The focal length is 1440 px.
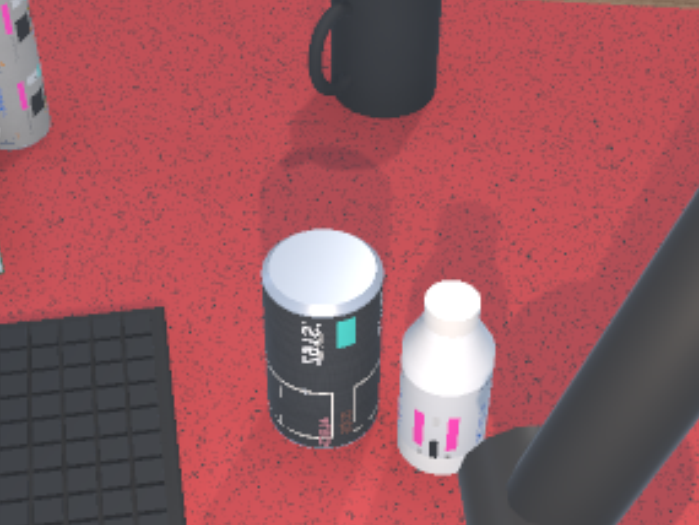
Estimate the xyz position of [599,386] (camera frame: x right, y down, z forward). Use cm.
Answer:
(9.3, 4.6, 53.2)

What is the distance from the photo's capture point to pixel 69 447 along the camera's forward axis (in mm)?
819

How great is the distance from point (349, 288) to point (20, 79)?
34.4 cm

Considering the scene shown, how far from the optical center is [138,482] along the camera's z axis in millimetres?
802

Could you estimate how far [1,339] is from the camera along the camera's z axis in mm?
877

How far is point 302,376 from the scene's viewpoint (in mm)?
793

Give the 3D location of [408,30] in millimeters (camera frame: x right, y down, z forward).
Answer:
(41, -159, 1004)

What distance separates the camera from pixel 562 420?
55.4 centimetres

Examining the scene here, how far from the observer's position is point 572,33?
1.130m

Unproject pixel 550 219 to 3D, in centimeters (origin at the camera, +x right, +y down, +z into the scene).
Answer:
(13.6, -2.9, 98.1)

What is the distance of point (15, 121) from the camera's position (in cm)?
100.6

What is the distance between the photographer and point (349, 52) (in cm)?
102.6

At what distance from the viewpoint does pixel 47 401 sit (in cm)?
84.3
